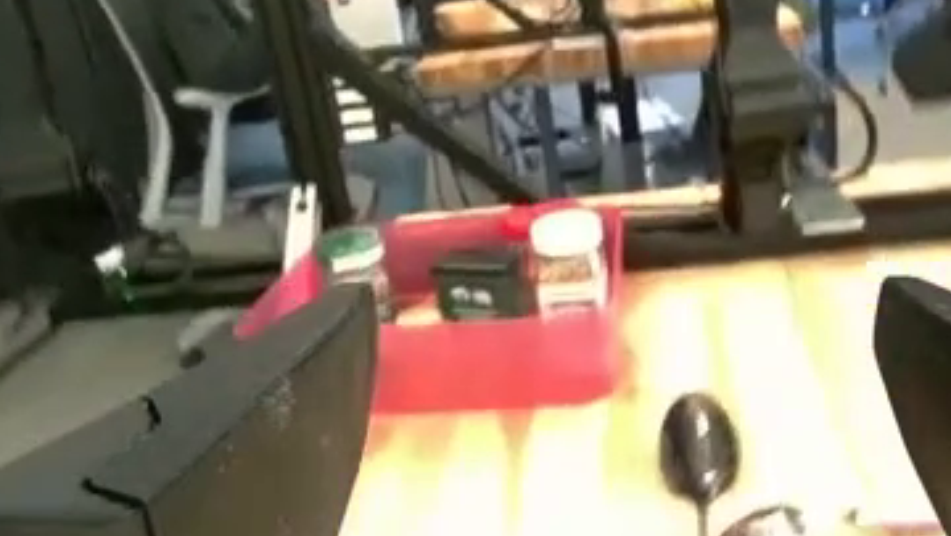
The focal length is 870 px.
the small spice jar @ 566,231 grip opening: 45 millimeters.
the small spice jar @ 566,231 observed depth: 557 millimeters.
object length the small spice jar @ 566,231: 63 millimeters.
